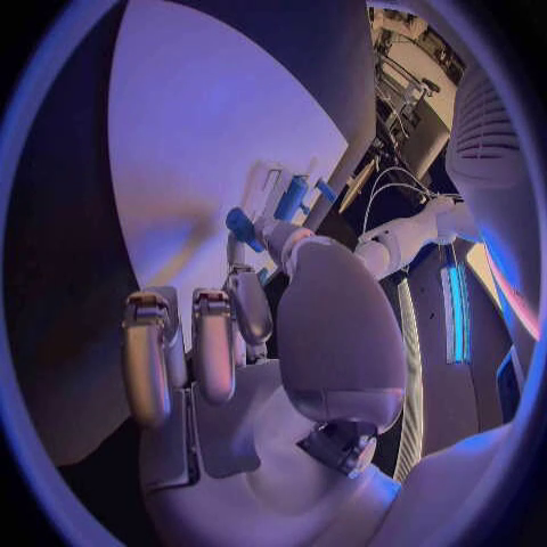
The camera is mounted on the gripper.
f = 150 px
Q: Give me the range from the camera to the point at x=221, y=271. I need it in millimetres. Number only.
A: 205
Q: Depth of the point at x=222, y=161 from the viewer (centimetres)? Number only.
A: 9.7
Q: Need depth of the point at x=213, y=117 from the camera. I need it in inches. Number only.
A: 2.8
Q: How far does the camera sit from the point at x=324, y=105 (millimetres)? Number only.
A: 132
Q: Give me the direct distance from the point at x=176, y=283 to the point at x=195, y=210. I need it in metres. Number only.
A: 0.067
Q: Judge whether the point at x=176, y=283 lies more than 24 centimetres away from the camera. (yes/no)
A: no
